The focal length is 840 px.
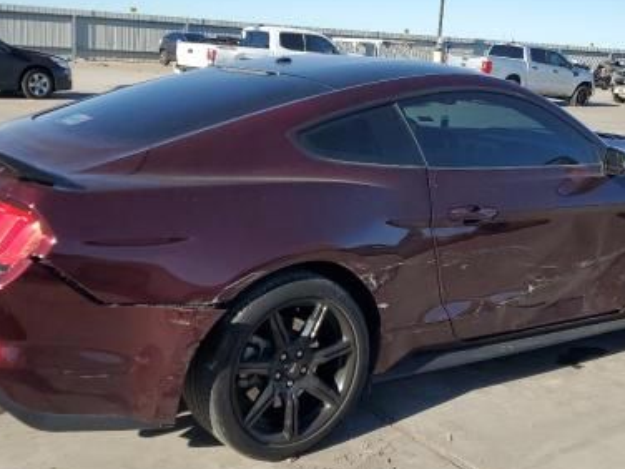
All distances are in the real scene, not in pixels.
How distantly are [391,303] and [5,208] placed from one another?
1.55 meters

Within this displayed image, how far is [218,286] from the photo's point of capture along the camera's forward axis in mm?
2962

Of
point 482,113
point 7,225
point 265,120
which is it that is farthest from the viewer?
point 482,113

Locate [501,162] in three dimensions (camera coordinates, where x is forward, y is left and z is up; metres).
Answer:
(3.93, -0.88, 0.34)

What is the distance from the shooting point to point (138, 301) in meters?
2.84

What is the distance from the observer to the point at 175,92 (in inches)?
149

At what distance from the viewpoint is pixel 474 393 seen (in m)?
4.10

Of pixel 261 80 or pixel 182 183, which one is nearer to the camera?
pixel 182 183

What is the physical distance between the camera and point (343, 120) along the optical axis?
3484 millimetres

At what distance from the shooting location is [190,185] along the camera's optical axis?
299cm

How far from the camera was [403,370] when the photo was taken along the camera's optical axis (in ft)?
11.9

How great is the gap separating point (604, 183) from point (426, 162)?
1177 mm

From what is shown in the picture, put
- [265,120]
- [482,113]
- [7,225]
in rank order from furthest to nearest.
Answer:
[482,113] → [265,120] → [7,225]

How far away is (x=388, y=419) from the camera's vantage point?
148 inches

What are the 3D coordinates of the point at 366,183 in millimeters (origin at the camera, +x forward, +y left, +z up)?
(3395, -219, 205)

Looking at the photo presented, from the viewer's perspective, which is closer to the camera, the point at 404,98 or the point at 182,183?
the point at 182,183

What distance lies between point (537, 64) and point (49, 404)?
80.2ft

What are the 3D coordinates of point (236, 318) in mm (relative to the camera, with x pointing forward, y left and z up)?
(3047, 275, -306)

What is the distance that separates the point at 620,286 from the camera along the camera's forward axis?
4.40 metres

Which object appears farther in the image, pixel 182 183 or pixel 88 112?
pixel 88 112

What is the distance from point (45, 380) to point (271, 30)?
21.3m

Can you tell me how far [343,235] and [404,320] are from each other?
524 mm

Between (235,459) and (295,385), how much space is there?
39 centimetres
